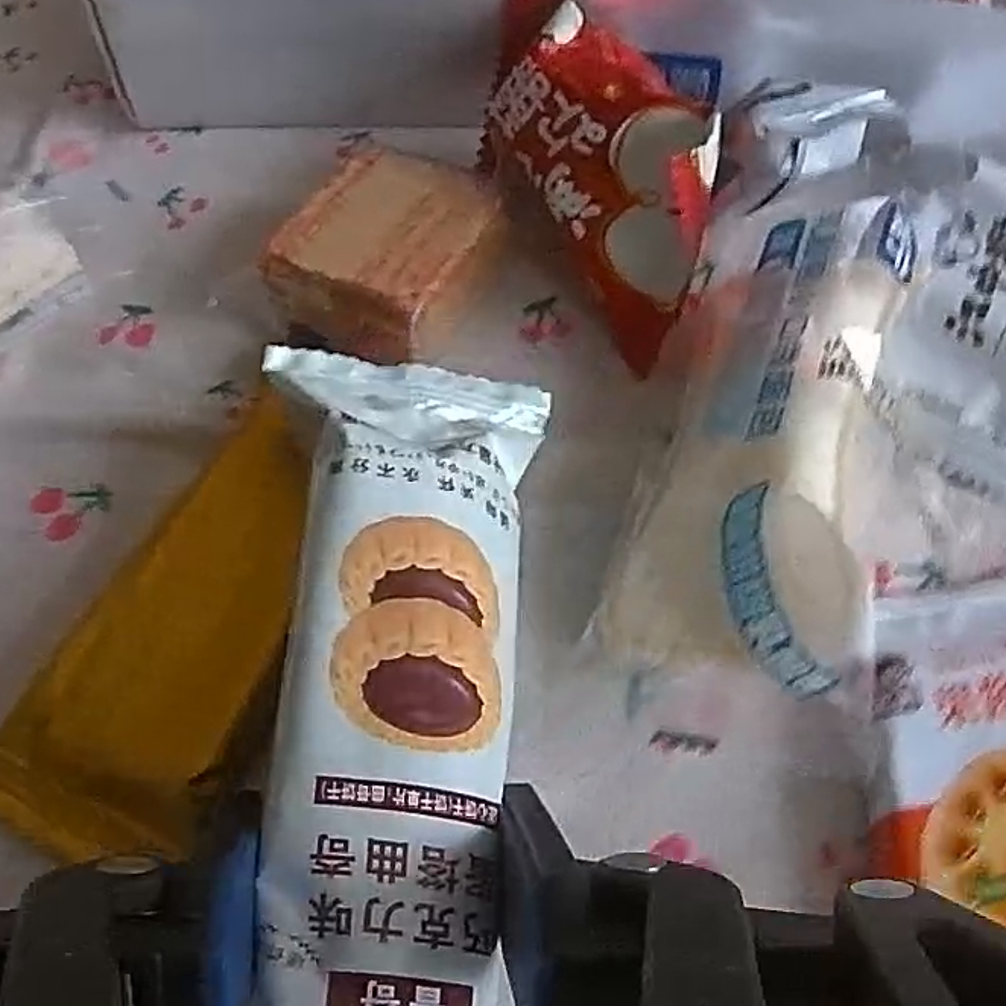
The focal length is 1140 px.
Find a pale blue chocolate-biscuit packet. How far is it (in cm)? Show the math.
Location: (404, 676)
Endpoints: (276, 734), (508, 744)
Apparent span = √((508 − 276)² + (744 − 734)²) = 232 px
Real span ≈ 2.7 cm
Depth = focal length × real span ÷ apparent span = 1140 × 2.7 ÷ 232 = 13.3 cm
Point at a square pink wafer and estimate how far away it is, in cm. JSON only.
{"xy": [383, 243], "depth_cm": 20.5}
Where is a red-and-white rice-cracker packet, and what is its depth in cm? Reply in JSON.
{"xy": [602, 177], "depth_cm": 19.6}
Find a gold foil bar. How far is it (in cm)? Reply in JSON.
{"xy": [154, 661], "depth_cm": 17.5}
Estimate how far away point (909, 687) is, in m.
0.161
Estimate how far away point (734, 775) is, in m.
0.167
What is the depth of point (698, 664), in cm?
17.7
